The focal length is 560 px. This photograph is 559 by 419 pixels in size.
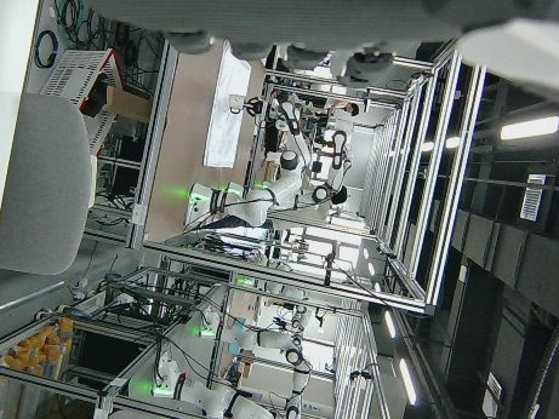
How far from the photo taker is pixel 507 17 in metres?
0.09

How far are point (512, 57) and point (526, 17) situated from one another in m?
0.02

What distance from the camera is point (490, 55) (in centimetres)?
11.3

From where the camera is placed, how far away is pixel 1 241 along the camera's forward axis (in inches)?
45.63

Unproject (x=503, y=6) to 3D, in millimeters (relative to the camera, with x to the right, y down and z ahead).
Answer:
(36, -33, 91)

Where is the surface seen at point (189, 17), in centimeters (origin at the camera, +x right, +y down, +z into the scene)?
(-1.9, -4.0, 11.5)

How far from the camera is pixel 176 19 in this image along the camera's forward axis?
117 mm

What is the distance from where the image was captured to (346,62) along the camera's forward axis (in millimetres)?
195

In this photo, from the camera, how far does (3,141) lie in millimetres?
1015

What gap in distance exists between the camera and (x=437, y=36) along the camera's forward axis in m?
0.11

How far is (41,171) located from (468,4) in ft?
3.84

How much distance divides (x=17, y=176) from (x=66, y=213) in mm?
124

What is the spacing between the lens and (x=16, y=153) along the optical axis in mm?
1122

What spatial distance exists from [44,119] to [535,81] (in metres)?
1.15

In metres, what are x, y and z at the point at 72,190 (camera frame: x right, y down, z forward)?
(-0.433, -0.039, 1.152)

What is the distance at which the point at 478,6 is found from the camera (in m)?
0.09

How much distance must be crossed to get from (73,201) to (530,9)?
1167 mm
